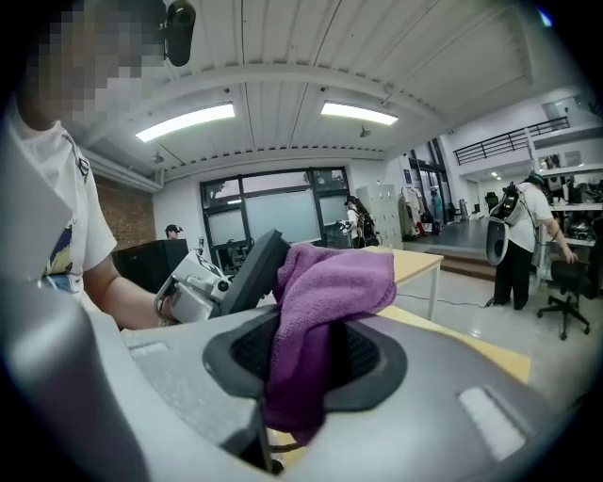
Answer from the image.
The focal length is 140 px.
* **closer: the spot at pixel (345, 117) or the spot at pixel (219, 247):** The spot at pixel (345, 117)
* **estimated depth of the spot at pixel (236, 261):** 2.89m
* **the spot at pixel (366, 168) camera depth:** 3.26m
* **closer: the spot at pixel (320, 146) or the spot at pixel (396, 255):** The spot at pixel (396, 255)
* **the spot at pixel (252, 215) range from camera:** 2.95m
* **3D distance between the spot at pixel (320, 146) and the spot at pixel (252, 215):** 2.12m
